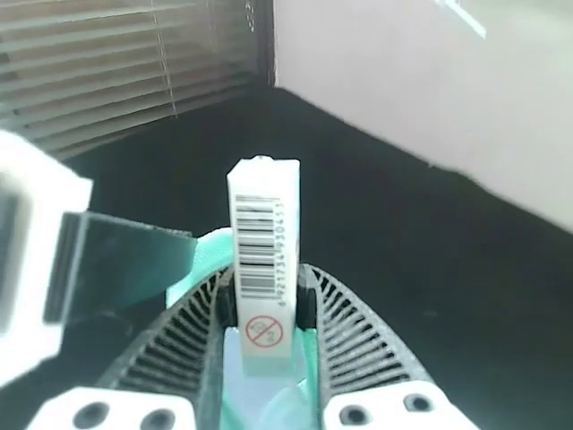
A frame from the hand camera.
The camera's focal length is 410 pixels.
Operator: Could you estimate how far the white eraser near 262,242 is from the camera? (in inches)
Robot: Approximately 4.3 inches.
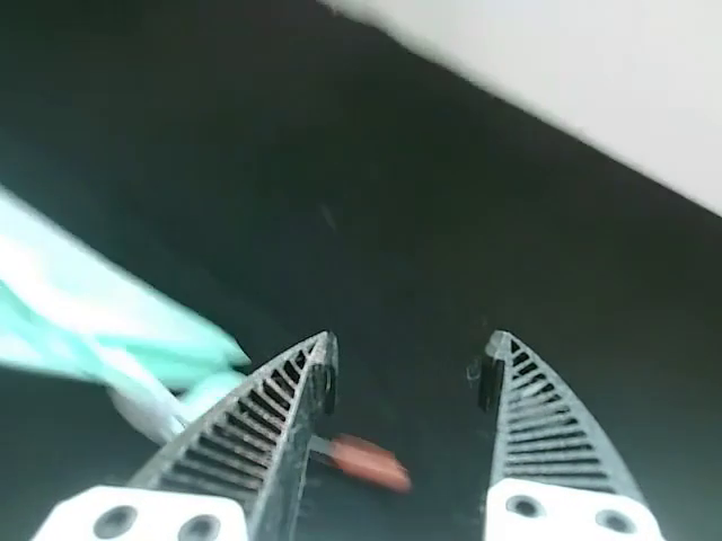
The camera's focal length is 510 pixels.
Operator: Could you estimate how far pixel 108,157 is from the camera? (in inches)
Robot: Approximately 17.5 inches.
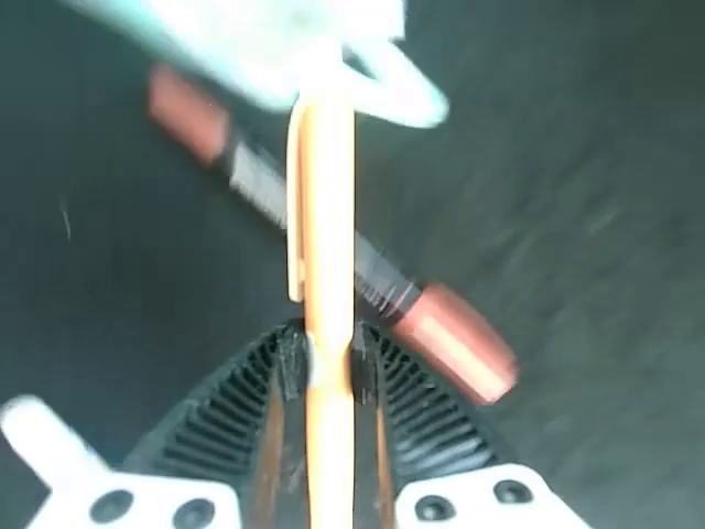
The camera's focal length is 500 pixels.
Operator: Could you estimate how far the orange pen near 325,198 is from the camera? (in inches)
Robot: Approximately 4.7 inches.
